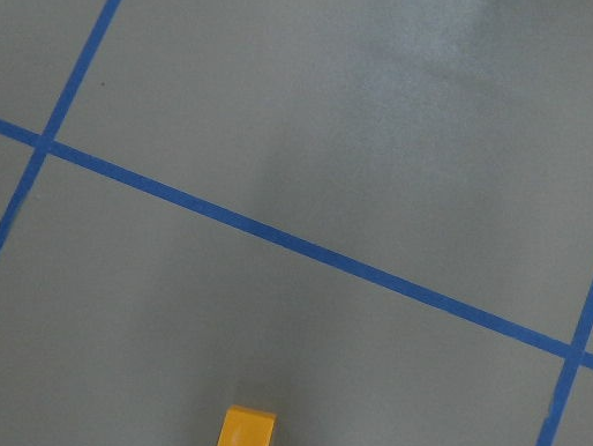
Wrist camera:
Tell me if the surface at [406, 21] is nearer to the camera than 90cm. (Y/N)
Y
Is the surface at [300, 313] at less than 20cm from the camera? (Y/N)
N
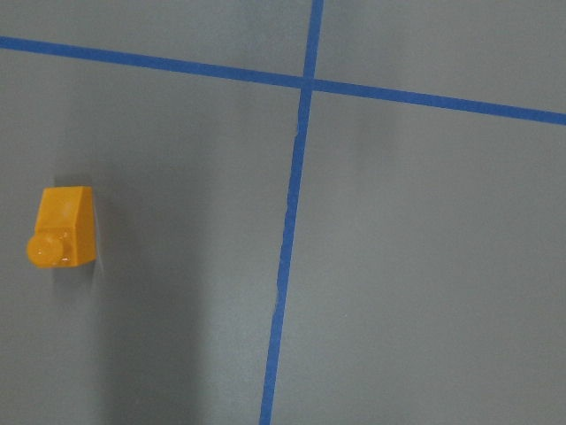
Tell me if the surface at [58, 127] is nearer to the camera than 26cm. (Y/N)
N
Is the surface at [313, 33] at less than 54cm from the camera? (Y/N)
Y
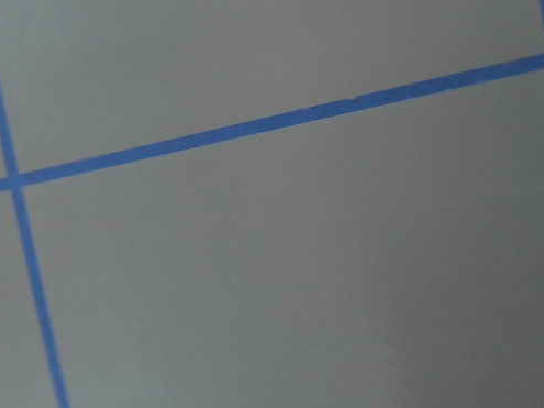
Tell me if the surface at [134, 295] is nearer to the camera than 23cm. (Y/N)
N
Is the surface at [420, 43] at less than 60cm from the camera? (Y/N)
Y
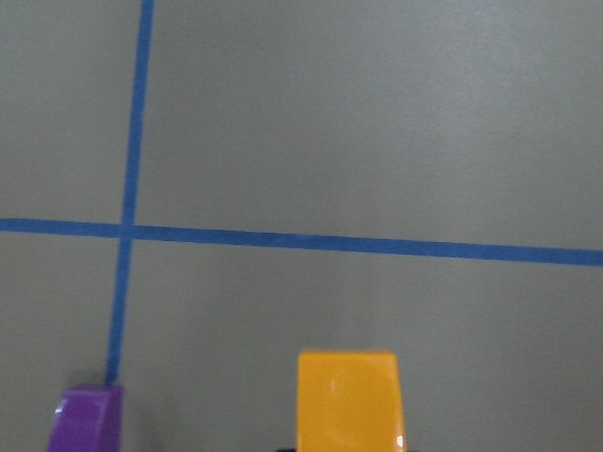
Tell me if the surface at [496, 194] is nearer to the camera than 20cm. (Y/N)
N
Is the surface at [265, 273] at less than 20cm from the camera? (Y/N)
N
